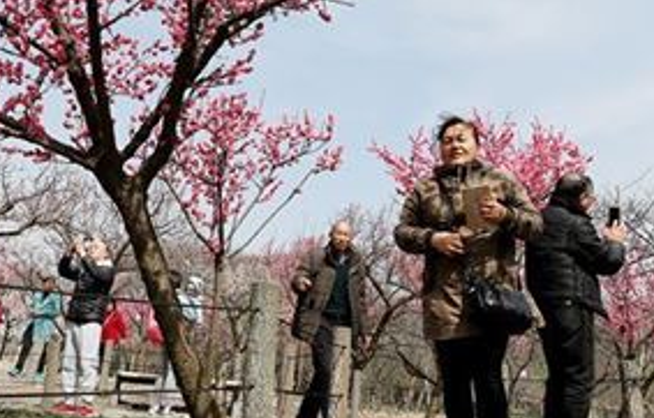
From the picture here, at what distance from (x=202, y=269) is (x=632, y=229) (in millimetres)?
20415

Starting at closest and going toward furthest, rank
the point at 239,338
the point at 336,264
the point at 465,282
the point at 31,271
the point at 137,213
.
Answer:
the point at 465,282
the point at 137,213
the point at 336,264
the point at 239,338
the point at 31,271

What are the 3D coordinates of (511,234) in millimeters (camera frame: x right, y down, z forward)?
(1007, 126, 4239)

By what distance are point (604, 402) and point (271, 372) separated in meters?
24.3

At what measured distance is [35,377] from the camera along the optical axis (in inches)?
714

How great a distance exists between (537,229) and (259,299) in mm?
1549

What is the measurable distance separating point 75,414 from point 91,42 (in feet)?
15.7

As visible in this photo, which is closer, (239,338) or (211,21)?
(211,21)

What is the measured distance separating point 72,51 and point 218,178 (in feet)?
31.9

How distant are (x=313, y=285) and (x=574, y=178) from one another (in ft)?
8.77

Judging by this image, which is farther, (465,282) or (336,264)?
(336,264)

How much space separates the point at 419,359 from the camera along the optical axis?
2729 centimetres

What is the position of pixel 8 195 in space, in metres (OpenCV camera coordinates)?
(-8.01, -0.35, 18.12)

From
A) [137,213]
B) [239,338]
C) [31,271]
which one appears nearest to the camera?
[137,213]

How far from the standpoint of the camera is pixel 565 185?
5.55m

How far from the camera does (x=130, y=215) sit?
519 cm

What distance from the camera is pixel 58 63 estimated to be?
517 cm

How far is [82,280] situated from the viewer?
29.5 ft

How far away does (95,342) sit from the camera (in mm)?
8660

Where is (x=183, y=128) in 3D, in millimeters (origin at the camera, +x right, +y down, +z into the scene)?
(-2341, -1325, 11867)

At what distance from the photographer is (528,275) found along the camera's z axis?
5.37 meters

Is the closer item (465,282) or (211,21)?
(465,282)

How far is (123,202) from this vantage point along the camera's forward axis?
5168 mm
